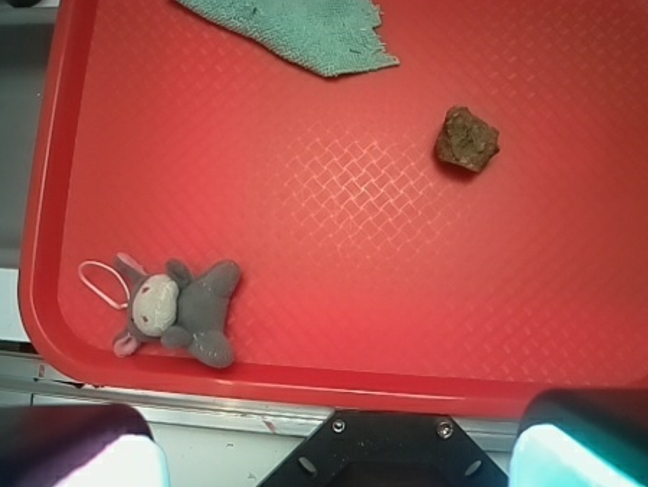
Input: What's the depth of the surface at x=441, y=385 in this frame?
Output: 27.4 centimeters.
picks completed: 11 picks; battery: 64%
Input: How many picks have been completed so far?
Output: 11 picks
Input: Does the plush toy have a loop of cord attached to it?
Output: Yes, it does.
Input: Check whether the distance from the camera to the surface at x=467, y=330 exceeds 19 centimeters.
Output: Yes.
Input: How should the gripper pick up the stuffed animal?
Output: Close gently around its soft body and keep the fingers clear of the loop.
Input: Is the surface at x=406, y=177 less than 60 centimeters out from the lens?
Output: Yes.
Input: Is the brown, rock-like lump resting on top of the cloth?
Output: No, it isn't.
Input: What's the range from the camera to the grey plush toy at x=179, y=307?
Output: 26.5 centimeters.
